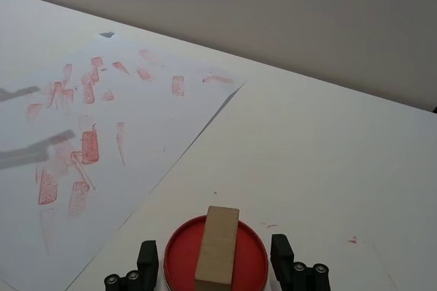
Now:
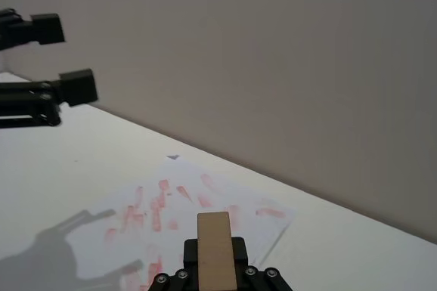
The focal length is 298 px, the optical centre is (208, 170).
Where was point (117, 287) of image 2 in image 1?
[45, 156]
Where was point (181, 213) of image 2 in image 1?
[118, 85]
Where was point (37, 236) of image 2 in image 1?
out of view
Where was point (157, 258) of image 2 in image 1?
[91, 126]
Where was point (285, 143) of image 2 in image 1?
[231, 5]
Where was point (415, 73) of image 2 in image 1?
out of view
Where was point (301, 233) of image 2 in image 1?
[251, 95]
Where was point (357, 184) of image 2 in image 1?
[310, 44]
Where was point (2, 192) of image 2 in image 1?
out of view
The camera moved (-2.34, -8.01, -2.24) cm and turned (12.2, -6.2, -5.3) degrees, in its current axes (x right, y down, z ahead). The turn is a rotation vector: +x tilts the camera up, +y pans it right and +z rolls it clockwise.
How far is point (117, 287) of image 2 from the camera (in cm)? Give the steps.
Match in image 1: (45, 156)
Lens distortion: small
Corrected for the turn = (45, 156) rotated by (-12.2, 6.2, 5.3) degrees = (83, 206)
Parallax in y = 206 − 287 = -81 px
Pixels from centre = 206 − 170 = 36 px
Depth = (focal length × move down − pixels from centre × move ahead) ÷ parallax = (298 × (-8.01) − 36 × (-2.24)) ÷ (-81) = (-2386.98 − (-80.64)) ÷ (-81) = -2306.34 ÷ (-81) = 28.5 cm
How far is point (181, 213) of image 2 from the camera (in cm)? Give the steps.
Match in image 1: (118, 85)
Lens distortion: small
Corrected for the turn = (118, 85) rotated by (-12.2, 6.2, 5.3) degrees = (160, 146)
Parallax in y = 146 − 213 = -67 px
Pixels from centre = 146 − 170 = -24 px
Depth = (focal length × move down − pixels from centre × move ahead) ÷ parallax = (298 × (-8.01) − (-24) × (-2.24)) ÷ (-67) = (-2386.98 − 53.76) ÷ (-67) = -2440.74 ÷ (-67) = 36.4 cm
